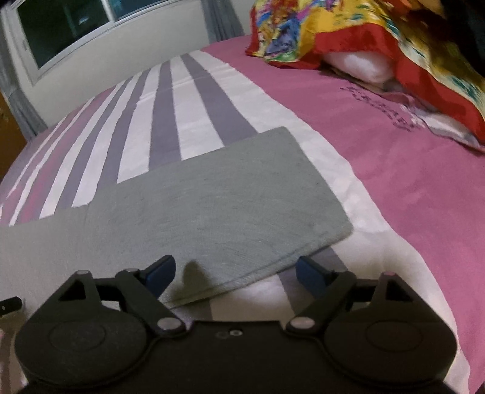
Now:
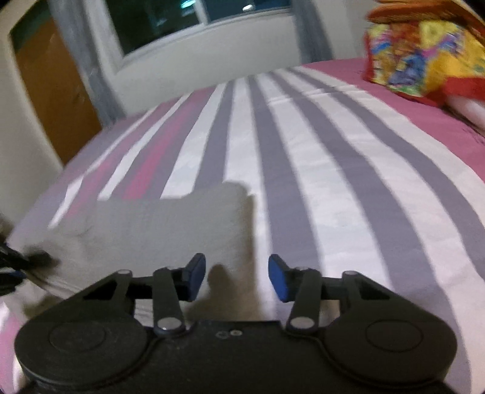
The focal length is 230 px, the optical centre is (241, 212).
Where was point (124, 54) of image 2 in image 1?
[39, 65]
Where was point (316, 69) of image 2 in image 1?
[206, 52]
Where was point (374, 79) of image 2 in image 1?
[255, 52]
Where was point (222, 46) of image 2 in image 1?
[130, 41]
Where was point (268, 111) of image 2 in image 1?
[134, 111]
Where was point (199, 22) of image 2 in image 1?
[108, 20]
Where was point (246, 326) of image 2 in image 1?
on the gripper
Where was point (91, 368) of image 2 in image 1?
on the gripper
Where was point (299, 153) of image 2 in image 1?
[132, 154]
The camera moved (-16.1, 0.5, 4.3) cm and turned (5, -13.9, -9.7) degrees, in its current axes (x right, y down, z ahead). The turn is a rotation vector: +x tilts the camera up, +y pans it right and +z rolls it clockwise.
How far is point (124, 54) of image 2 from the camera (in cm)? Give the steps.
Same point in image 1: (39, 65)
Lens distortion: too large to triangulate
Depth by eye ~ 153.7 cm
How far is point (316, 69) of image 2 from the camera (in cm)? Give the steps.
Same point in image 1: (206, 52)
Lens distortion: too large to triangulate
Depth by eye ~ 83.4 cm
